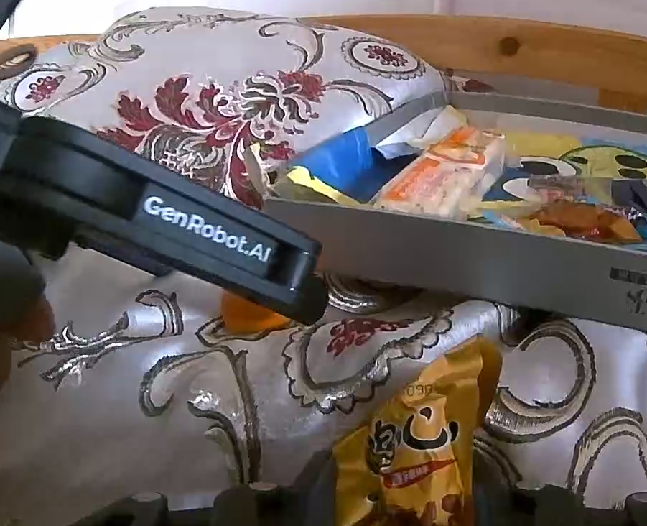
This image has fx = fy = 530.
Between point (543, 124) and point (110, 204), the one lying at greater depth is point (543, 124).
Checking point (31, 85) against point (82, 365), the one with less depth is point (82, 365).
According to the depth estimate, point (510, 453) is 15 centimeters from the camera.
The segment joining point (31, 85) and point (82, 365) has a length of 30 centimeters.
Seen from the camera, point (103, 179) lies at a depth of 11 centimeters.
